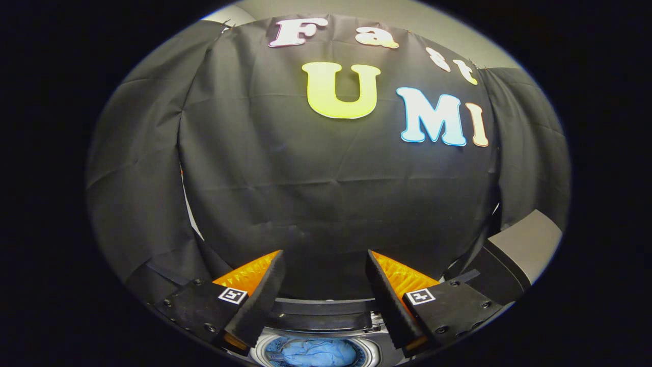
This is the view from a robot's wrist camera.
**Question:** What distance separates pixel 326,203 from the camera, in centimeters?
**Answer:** The camera is 64.5 centimeters from pixel 326,203.

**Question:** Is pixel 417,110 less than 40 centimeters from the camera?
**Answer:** no

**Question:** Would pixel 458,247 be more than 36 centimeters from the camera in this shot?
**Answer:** yes

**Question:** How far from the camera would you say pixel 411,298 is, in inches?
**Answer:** Looks like 2.4 inches.

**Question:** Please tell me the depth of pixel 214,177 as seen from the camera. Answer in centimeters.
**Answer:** Around 47.3 centimeters.

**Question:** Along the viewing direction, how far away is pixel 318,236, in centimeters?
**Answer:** Its depth is about 67.5 centimeters.

